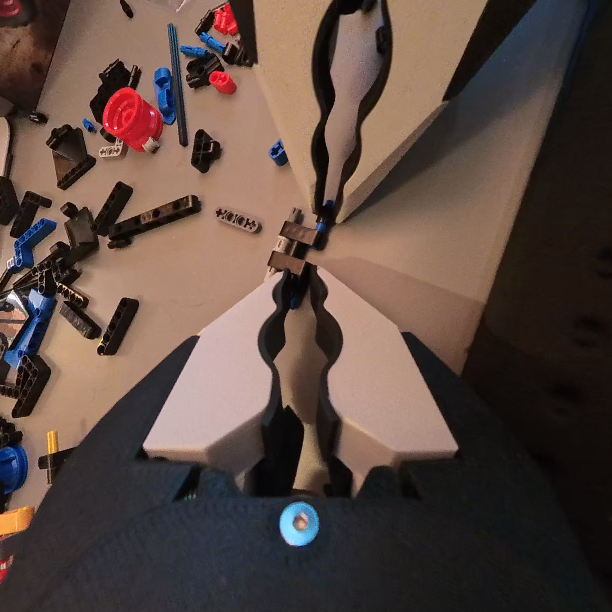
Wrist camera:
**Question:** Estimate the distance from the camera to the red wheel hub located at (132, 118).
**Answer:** 7.5 in.

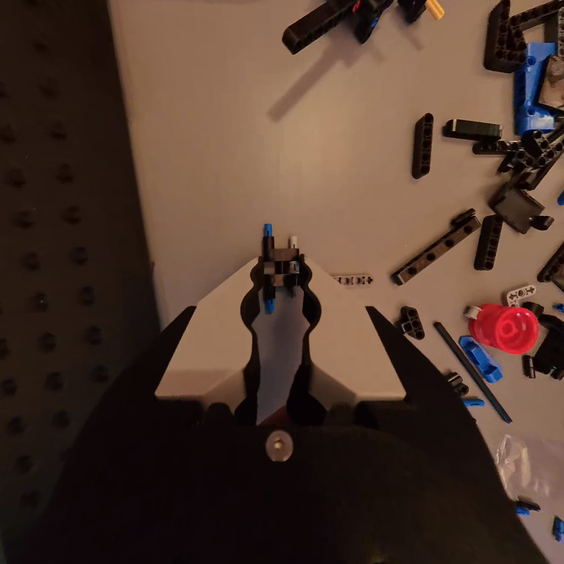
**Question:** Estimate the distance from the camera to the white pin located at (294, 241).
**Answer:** 6.1 in.

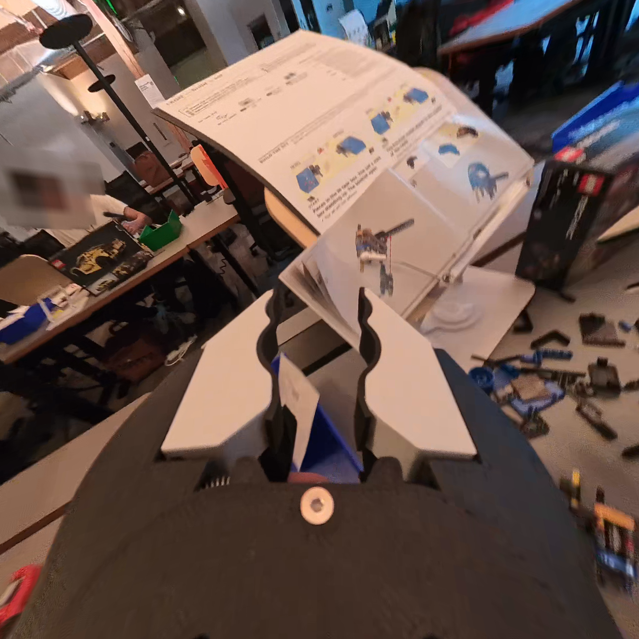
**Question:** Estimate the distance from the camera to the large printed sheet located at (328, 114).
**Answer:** 13.2 in.

